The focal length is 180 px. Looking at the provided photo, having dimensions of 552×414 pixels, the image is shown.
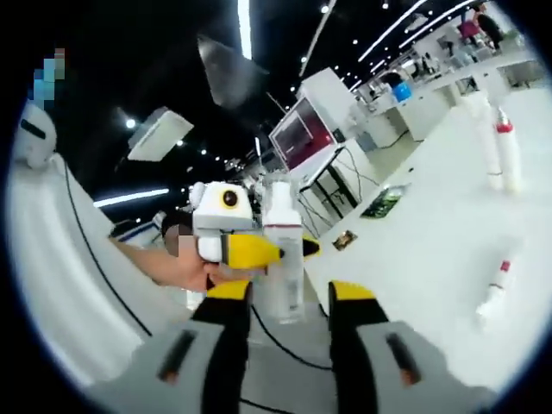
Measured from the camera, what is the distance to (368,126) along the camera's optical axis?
11.381 feet

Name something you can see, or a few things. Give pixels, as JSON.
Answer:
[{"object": "small bottle", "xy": [494, 289]}]

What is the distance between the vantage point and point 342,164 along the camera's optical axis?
2.018 metres

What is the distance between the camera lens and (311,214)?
1.982m

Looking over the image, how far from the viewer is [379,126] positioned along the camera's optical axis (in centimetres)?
319.2

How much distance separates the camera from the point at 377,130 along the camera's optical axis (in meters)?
3.308

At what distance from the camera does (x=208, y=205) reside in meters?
0.206

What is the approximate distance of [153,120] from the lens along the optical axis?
178.2 centimetres

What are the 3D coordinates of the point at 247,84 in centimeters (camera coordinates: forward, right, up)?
(56.1, -15.0, 44.0)

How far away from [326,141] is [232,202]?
0.544 meters

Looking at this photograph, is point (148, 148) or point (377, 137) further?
point (377, 137)

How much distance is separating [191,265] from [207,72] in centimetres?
84.1

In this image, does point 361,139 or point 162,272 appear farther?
point 361,139

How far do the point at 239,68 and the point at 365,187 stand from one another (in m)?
2.004

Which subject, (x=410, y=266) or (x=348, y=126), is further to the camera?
(x=348, y=126)

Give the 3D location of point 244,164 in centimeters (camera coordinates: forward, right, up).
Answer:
(505.1, -126.1, 108.8)

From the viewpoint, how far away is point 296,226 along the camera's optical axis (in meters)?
0.134

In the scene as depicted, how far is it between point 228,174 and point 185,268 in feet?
17.152
